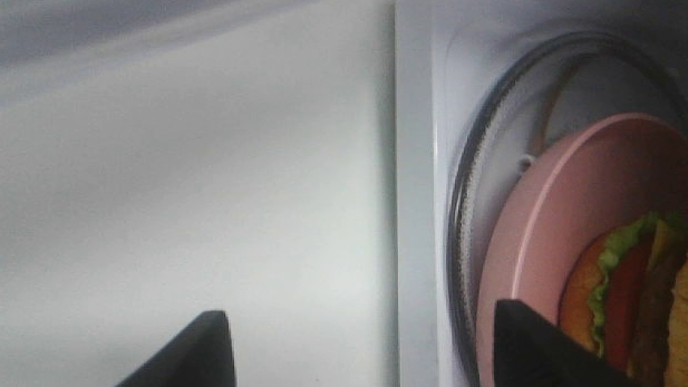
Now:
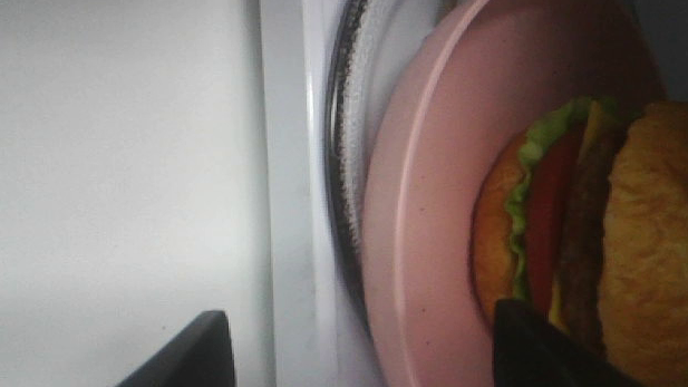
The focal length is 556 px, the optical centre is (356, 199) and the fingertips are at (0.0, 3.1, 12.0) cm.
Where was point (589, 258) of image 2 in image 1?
[656, 351]
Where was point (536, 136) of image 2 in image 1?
[613, 247]
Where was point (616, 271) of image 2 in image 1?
[678, 364]
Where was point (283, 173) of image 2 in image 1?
[413, 268]
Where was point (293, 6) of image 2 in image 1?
[425, 148]
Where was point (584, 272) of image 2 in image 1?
[653, 363]
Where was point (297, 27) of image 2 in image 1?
[427, 164]
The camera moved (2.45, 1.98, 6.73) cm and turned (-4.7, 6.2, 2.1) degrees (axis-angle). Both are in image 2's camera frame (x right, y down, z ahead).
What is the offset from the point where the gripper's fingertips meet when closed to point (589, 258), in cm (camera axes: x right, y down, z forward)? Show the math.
In image 1: (656, 351)
Lens distortion: small
With the camera's turn undone = (656, 351) rotated by (4.7, -6.2, -2.1) degrees = (582, 287)
Shift in y = 287 − 258 = 29 px
Pixels from centre = 287 − 199 = 88 px
Depth = (focal length × move down − pixels from centre × move ahead) ÷ shift = (556 × 1.98 − 88 × 6.73) ÷ 29 = (1100.88 − 592.24) ÷ 29 = 508.64 ÷ 29 = 17.5 cm
Right of the camera = (x − centre x) × depth ÷ focal length = (589 − 356) × 17.5 ÷ 556 = 7.3 cm
Down from the camera = (y − centre y) × depth ÷ focal length = (258 − 199) × 17.5 ÷ 556 = 1.9 cm
Offset = (right, down, depth) − fingertips = (7.3, 1.9, 17.5) − (0.0, 3.1, 12.0) = (7.3, -1.2, 5.5) cm
Between the fingers? no
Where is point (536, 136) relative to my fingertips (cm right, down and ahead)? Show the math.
In image 1: (613, 247)
Lens distortion: small
With the camera's turn undone = (613, 247) rotated by (4.7, -6.2, -2.1) degrees = (543, 192)
Shift in y = 192 − 136 = 56 px
Pixels from centre = 192 − 199 = -7 px
Depth = (focal length × move down − pixels from centre × move ahead) ÷ shift = (556 × 1.98 − (-7) × 6.73) ÷ 56 = (1100.88 − (-47.11)) ÷ 56 = 1147.99 ÷ 56 = 20.5 cm
Right of the camera = (x − centre x) × depth ÷ focal length = (536 − 356) × 20.5 ÷ 556 = 6.6 cm
Down from the camera = (y − centre y) × depth ÷ focal length = (136 − 199) × 20.5 ÷ 556 = -2.3 cm
Offset = (right, down, depth) − fingertips = (6.6, -2.3, 20.5) − (0.0, 3.1, 12.0) = (6.6, -5.4, 8.5) cm
Between the fingers? no
